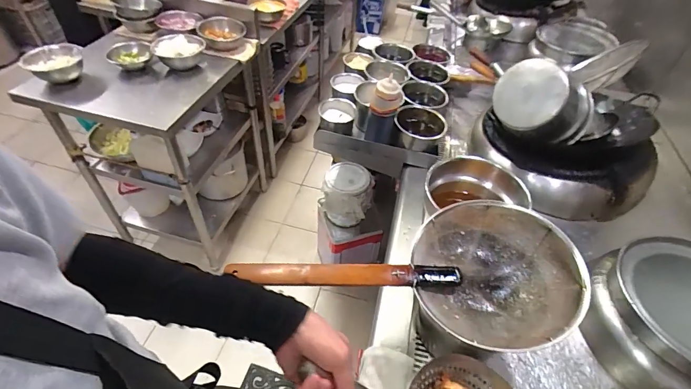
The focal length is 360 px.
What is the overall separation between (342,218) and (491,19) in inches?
49.35

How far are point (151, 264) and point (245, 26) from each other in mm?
1233

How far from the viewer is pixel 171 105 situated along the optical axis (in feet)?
3.739

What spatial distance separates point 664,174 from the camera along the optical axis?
4.747 feet

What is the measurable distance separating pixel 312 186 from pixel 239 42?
3.082ft

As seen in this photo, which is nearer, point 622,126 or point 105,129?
point 622,126

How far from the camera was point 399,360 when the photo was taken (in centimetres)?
69.7

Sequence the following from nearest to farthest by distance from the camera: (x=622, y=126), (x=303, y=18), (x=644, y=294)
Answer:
(x=644, y=294) < (x=622, y=126) < (x=303, y=18)

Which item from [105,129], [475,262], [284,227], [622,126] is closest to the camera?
[475,262]

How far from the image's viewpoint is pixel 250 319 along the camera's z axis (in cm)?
42.6

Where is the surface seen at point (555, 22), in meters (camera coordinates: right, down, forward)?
(0.953, -0.779, 1.630)

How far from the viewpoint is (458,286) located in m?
0.661

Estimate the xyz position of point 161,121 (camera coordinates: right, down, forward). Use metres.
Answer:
(-0.585, -0.233, 1.140)

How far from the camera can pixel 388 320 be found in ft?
3.392

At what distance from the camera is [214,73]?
1346mm

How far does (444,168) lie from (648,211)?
1.170 metres

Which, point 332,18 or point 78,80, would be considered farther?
point 332,18

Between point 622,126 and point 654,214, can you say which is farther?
point 654,214

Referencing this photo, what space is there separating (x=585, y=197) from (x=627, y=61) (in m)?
0.381

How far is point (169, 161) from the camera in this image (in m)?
1.255

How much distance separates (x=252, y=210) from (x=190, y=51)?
0.930 m

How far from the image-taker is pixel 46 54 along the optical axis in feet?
3.694

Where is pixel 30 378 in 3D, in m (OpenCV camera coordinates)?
(-0.169, 0.099, 0.192)
